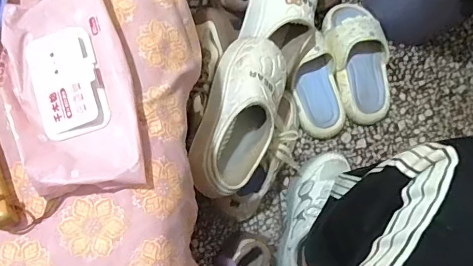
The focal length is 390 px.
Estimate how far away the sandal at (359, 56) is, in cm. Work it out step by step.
Opposite edges: (341, 3), (378, 122)
Physical span ≈ 23.7 cm
Span in pixels = √((378 - 341)² + (122 - 3)²) = 125 px
Depth = focal length · physical span / span in pixels = 390 · 23.7 / 125 = 73.9 cm
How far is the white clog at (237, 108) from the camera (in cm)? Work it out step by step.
Opposite edges: (267, 39), (213, 199)
Physical span ≈ 25.2 cm
Span in pixels = √((267 - 213)² + (199 - 39)²) = 169 px
Depth = focal length · physical span / span in pixels = 390 · 25.2 / 169 = 58.2 cm
